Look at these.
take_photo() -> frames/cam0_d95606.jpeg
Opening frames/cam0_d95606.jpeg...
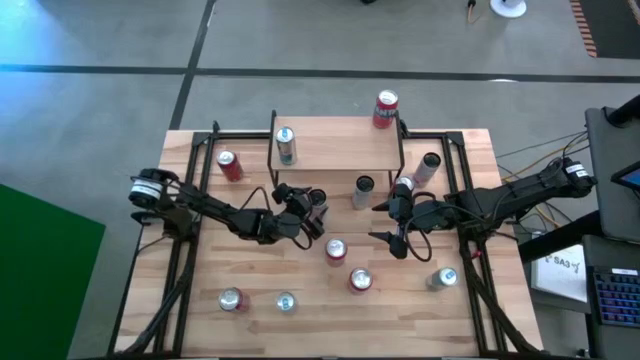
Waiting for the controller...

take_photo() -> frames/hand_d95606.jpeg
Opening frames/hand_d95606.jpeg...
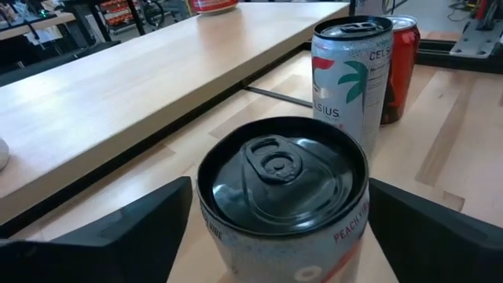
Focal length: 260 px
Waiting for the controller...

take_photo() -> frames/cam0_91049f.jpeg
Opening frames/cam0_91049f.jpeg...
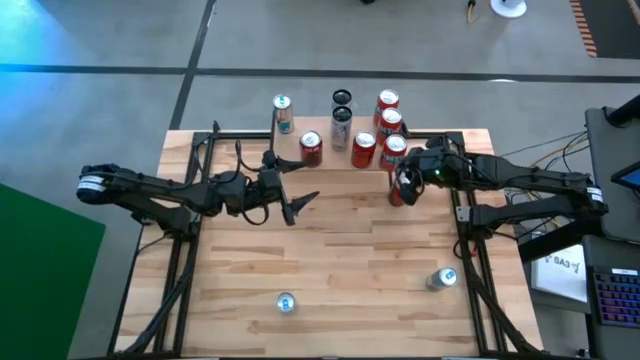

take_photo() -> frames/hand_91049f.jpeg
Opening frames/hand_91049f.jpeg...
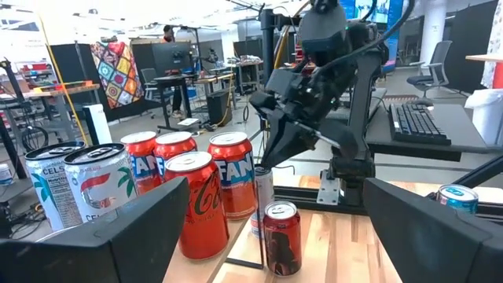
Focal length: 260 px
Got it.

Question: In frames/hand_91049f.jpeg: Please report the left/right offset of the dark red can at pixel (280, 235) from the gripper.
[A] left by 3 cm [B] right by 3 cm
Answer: B

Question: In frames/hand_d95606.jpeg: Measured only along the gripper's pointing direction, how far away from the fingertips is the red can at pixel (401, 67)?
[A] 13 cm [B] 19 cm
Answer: B

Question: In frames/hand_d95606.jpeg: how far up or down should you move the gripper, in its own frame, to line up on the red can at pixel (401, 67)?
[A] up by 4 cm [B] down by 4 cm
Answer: A

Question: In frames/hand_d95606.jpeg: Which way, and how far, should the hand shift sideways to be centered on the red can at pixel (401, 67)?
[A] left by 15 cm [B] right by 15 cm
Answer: B

